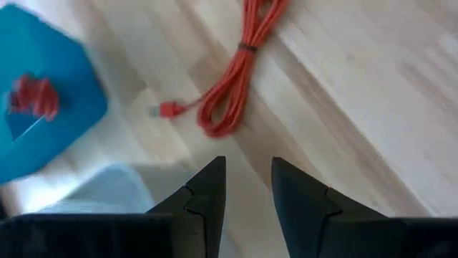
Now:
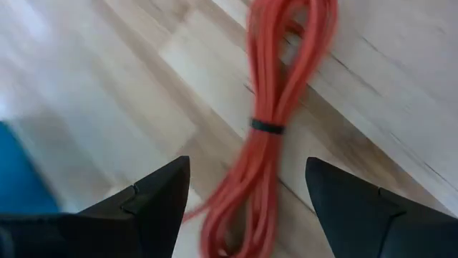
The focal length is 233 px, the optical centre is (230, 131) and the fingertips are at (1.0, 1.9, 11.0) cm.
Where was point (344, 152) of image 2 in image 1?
[289, 70]
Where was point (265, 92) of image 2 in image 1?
[248, 26]
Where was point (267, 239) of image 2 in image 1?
[236, 115]
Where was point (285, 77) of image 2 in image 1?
[260, 21]
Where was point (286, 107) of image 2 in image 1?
[259, 37]
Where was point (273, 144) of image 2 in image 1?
[248, 58]
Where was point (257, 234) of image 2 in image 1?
[231, 110]
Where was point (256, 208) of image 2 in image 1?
[233, 95]
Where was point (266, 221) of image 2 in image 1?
[237, 104]
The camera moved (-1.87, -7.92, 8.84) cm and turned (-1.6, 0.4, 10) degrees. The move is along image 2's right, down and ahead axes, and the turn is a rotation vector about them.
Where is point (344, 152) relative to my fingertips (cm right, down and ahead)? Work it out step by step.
In image 1: (289, 70)
Lens distortion: small
Without the rotation = (289, 70) rotated by (1.6, -0.4, -10) degrees = (276, 54)
Parallax in y = 54 - 152 = -98 px
Pixels from centre = 54 - 131 = -77 px
Depth = (focal length · move down - pixels from centre · move ahead) / parallax = (233 · (-7.92) - (-77) · 8.84) / (-98) = (-1845.36 - (-680.68)) / (-98) = -1164.68 / (-98) = 11.9 cm
Right of the camera = (x - centre x) · depth / focal length = (344 - 230) · 11.9 / 233 = 5.8 cm
Down from the camera = (y - centre y) · depth / focal length = (152 - 131) · 11.9 / 233 = 1.1 cm
From the fingertips = (right, down, depth) - fingertips = (5.8, 1.1, 11.9) - (1.0, 1.9, 11.0) = (4.8, -0.8, 0.9) cm
If I closed now, would that point be between the fingertips? maybe
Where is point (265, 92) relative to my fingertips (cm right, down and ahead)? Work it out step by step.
In image 1: (248, 26)
Lens distortion: small
Without the rotation = (248, 26) rotated by (1.6, -0.4, -10) degrees = (227, 17)
Parallax in y = 17 - 92 = -75 px
Pixels from centre = 17 - 131 = -114 px
Depth = (focal length · move down - pixels from centre · move ahead) / parallax = (233 · (-7.92) - (-114) · 8.84) / (-75) = (-1845.36 - (-1007.76)) / (-75) = -837.6 / (-75) = 11.2 cm
Right of the camera = (x - centre x) · depth / focal length = (265 - 230) · 11.2 / 233 = 1.7 cm
Down from the camera = (y - centre y) · depth / focal length = (92 - 131) · 11.2 / 233 = -1.9 cm
From the fingertips = (right, down, depth) - fingertips = (1.7, -1.9, 11.2) - (1.0, 1.9, 11.0) = (0.7, -3.8, 0.2) cm
If I closed now, would that point be between the fingertips? no
